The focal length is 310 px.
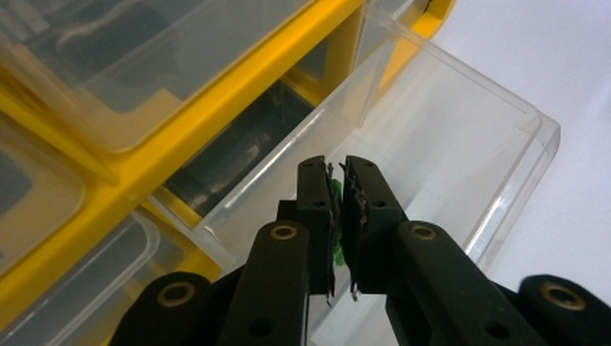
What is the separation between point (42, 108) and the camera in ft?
0.206

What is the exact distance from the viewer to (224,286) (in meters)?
0.066

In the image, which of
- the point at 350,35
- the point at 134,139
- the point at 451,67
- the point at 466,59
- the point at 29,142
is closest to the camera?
the point at 29,142

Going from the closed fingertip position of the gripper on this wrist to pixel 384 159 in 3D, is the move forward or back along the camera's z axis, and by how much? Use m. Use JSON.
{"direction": "forward", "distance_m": 0.108}

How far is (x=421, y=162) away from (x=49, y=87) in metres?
0.208

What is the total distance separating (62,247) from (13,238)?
0.033ft

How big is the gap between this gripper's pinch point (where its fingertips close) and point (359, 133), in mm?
124

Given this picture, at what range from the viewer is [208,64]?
0.292ft

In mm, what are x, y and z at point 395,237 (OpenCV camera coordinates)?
(21, 15, 73)

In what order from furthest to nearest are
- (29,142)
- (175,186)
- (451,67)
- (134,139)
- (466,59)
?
(466,59) → (175,186) → (451,67) → (134,139) → (29,142)

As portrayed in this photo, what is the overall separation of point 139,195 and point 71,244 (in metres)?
0.020

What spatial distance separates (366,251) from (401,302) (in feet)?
0.046

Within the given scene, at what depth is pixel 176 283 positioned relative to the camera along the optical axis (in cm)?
6.1

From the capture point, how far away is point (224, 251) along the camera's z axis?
0.102m

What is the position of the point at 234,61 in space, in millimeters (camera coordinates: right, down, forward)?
(-22, -35, 96)

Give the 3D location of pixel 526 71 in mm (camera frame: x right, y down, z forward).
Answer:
(184, -85, 258)

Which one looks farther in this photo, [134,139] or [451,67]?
[451,67]

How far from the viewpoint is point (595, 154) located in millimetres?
229

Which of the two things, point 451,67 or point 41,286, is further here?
point 451,67

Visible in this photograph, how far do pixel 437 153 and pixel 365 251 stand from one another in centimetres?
17.0

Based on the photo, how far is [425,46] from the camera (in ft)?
0.426

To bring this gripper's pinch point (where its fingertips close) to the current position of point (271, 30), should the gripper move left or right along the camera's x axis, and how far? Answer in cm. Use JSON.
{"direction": "left", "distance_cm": 2.1}

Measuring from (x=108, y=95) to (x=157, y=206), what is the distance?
0.038 metres

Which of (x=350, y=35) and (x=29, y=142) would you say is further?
(x=350, y=35)

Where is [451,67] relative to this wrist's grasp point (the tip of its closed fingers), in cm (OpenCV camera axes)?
(5.0, -5.1, 1.4)

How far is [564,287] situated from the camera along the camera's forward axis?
58 mm

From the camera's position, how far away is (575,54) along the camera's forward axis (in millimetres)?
267
